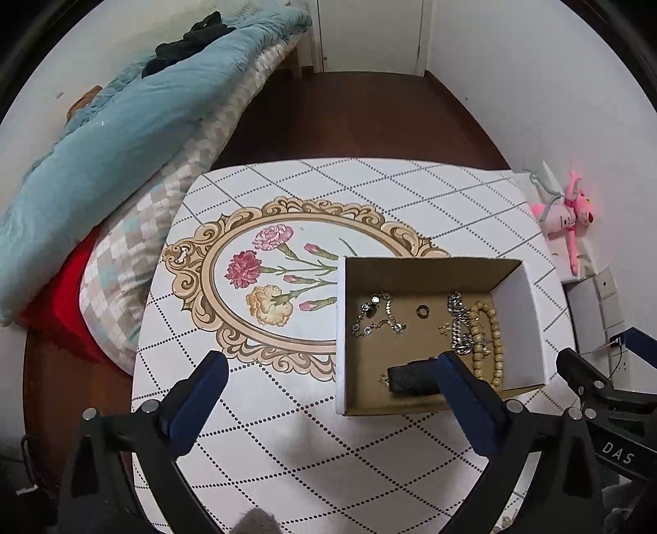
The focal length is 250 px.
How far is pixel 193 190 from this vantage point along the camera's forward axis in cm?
34.5

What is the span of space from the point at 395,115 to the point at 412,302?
53.48 inches

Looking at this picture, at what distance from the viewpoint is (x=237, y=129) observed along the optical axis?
1173 millimetres

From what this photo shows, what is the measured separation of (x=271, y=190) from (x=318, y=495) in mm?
366

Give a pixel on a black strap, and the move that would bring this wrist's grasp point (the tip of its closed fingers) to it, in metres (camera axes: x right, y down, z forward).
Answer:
(410, 376), offset (0.059, 0.036, 0.036)

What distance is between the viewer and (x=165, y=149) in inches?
13.20

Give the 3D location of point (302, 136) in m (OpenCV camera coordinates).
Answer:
(-0.134, -0.699, 1.095)

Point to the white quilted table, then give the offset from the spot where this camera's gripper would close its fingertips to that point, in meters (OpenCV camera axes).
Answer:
[287,431], offset (-0.039, 0.105, 0.070)

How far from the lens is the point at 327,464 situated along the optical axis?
184 mm

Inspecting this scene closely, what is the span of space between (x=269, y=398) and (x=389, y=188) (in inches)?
11.46

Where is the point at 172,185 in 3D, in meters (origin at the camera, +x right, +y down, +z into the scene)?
(-0.275, -0.163, 0.357)

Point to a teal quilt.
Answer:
(122, 123)

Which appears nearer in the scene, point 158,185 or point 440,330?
point 440,330

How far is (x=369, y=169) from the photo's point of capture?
338 millimetres

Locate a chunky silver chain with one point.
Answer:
(459, 324)

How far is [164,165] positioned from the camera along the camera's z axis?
36.0 cm

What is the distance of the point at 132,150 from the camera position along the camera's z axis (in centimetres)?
26.6

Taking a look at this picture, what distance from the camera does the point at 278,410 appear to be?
0.686ft

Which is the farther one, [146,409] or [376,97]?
[376,97]

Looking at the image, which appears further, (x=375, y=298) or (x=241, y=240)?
(x=241, y=240)

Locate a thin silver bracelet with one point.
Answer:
(378, 318)

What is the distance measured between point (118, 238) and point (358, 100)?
1517mm

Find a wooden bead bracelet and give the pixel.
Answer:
[490,341]
